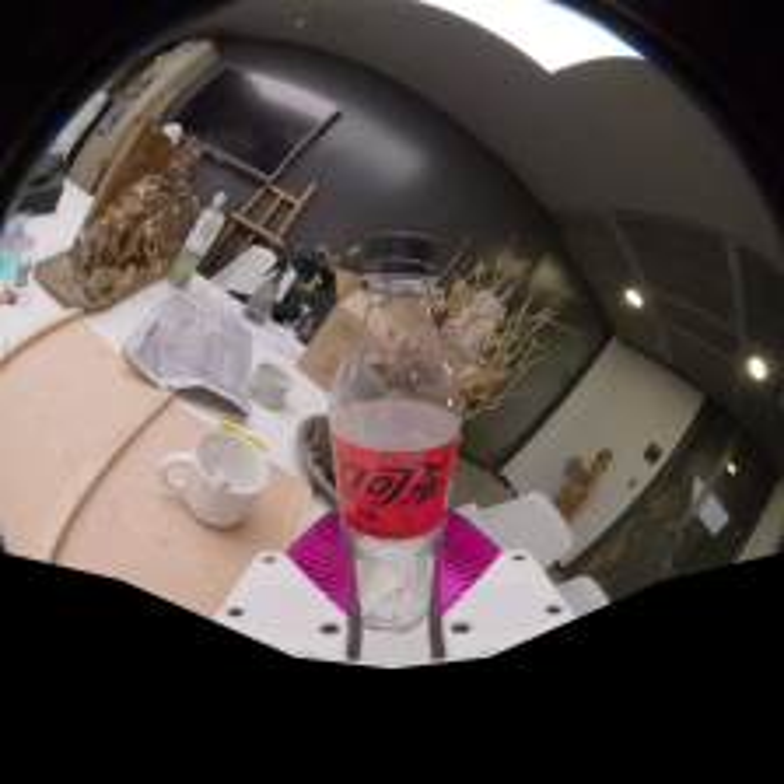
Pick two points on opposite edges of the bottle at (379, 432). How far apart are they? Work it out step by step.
Physical size: about 4.2 cm
Opposite edges: (330, 432), (456, 432)
Apparent size = 456 - 330 = 126 px
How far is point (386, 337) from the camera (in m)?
0.094
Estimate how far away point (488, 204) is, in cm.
226.4
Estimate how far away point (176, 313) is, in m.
0.553
